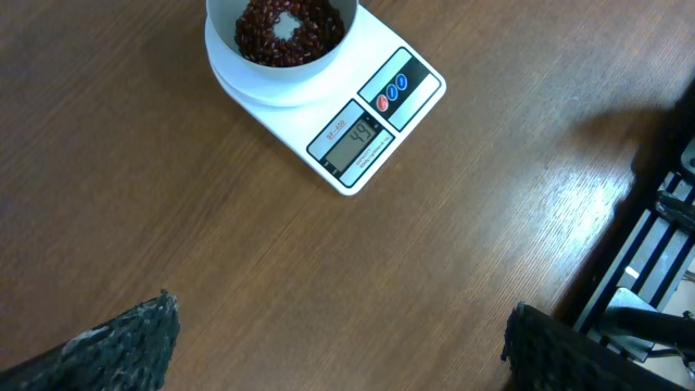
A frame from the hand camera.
Q: Relative to the gripper, how far over to the left or right is the display @ [361, 135]?
A: Right 13 mm.
Q: Relative to the gripper, how far over to the left or right is the scale @ [341, 115]?
A: Left 6 mm.
Q: If the hand keeps moving straight where it points, how far until the fingertips are level with the scale @ [341, 115]?
A: 259 mm.
